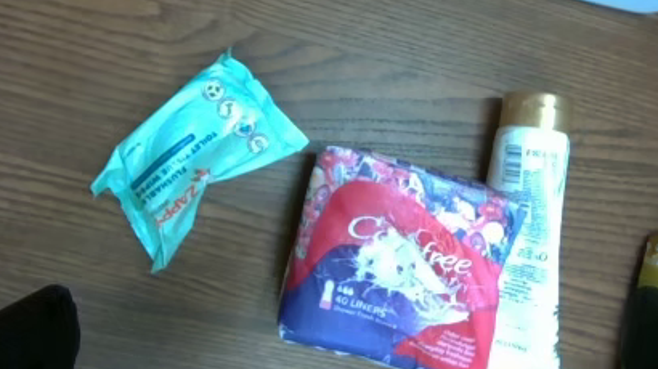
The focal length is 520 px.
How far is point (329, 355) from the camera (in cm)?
35.6
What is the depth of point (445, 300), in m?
0.30
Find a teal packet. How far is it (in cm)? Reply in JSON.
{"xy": [219, 132], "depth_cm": 33.0}
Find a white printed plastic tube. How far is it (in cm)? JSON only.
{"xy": [533, 143], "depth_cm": 34.0}
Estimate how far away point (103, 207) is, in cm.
34.1
